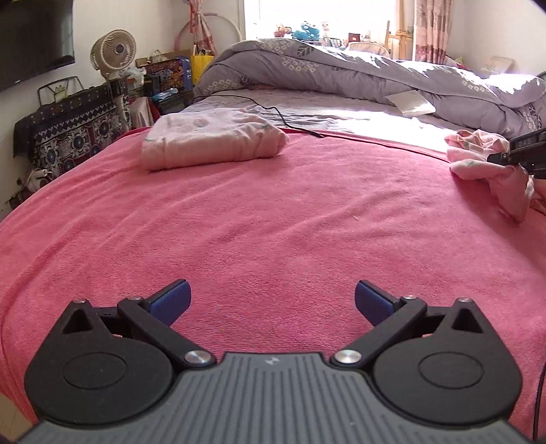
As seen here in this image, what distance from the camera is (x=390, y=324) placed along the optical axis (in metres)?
0.07

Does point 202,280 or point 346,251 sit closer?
point 202,280

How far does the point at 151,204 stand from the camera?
0.867 ft

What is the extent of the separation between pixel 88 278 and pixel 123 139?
16.54 inches

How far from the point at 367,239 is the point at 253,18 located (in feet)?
9.78

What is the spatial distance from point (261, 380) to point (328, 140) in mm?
452

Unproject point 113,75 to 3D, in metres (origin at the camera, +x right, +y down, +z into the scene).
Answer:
(-0.945, -0.860, 1.094)

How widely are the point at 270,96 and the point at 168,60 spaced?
4.626ft

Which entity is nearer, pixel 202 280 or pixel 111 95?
pixel 202 280

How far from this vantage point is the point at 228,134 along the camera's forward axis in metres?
0.36

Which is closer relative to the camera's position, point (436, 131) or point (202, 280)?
point (202, 280)

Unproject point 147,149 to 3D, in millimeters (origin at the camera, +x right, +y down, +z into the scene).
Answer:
(-183, -106, 325)

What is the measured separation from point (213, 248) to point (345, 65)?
93.9 cm

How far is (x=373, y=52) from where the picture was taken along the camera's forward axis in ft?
4.56

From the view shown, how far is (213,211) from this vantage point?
25.2cm

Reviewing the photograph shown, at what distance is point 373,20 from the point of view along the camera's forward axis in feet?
6.50

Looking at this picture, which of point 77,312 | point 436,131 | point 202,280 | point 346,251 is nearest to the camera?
point 77,312

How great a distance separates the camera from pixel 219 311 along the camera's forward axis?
0.518 ft

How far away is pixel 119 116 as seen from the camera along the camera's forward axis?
1.27 m

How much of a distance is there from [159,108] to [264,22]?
1.94m

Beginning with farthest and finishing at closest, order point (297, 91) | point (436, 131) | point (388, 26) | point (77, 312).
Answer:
1. point (388, 26)
2. point (297, 91)
3. point (436, 131)
4. point (77, 312)

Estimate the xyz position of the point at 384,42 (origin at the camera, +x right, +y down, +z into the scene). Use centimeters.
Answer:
(103.3, -168.8, 179.0)

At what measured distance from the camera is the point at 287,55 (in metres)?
0.87
